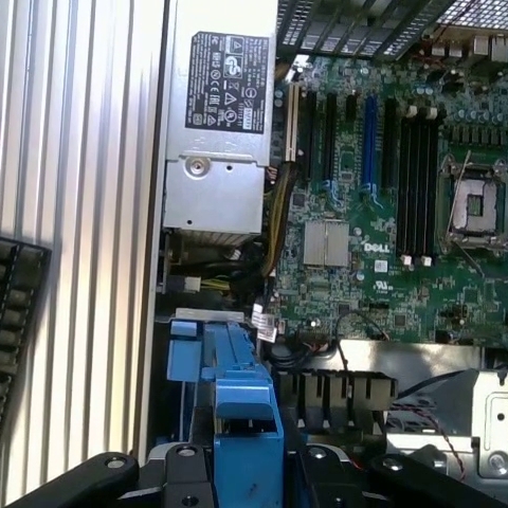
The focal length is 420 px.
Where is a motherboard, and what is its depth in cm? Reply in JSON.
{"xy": [419, 196], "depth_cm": 41.3}
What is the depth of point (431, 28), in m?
0.39
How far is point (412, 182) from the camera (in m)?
0.41
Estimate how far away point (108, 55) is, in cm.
43.1
